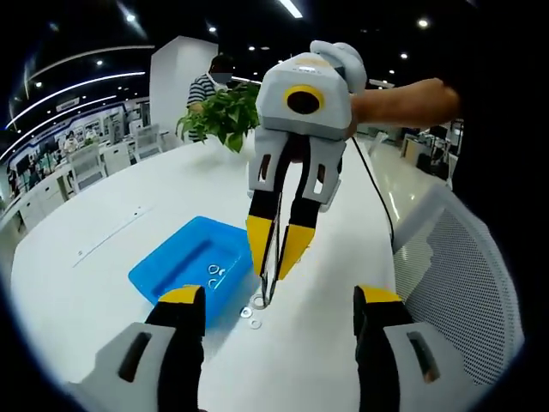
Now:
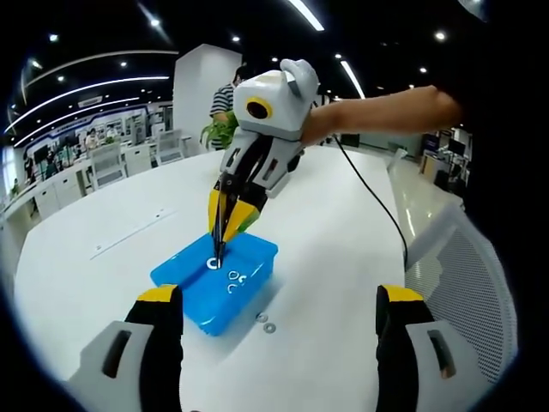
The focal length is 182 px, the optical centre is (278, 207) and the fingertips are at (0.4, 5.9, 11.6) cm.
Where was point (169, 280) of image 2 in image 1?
[148, 279]
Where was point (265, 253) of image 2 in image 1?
[242, 243]
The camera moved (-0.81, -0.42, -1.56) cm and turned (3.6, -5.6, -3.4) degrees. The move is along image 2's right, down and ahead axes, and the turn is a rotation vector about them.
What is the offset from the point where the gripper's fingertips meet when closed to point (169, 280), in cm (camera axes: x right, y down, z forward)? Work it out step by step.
Same point in image 1: (148, 279)
Lens distortion: too large to triangulate
Estimated depth ≈ 22.2 cm
Right of the camera ≈ -16.5 cm
Down from the camera ≈ 11.1 cm
From the fingertips = (right, down, depth) − fingertips = (-16.5, 11.1, 22.2) − (0.4, 5.9, 11.6) = (-16.9, 5.2, 10.6) cm
Between the fingers? no
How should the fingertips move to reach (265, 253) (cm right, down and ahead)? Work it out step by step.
Same point in image 1: (242, 243)
Lens distortion: small
With the camera's turn undone = (242, 243) rotated by (-3.6, 5.6, 3.4) degrees = (257, 253)
Shift in x = 257 − 265 = -8 px, too small to triangulate
Estimated depth ≈ 29.0 cm
Right of the camera ≈ -2.1 cm
Down from the camera ≈ 7.6 cm
From the fingertips = (right, down, depth) − fingertips = (-2.1, 7.6, 29.0) − (0.4, 5.9, 11.6) = (-2.5, 1.7, 17.4) cm
Between the fingers? no
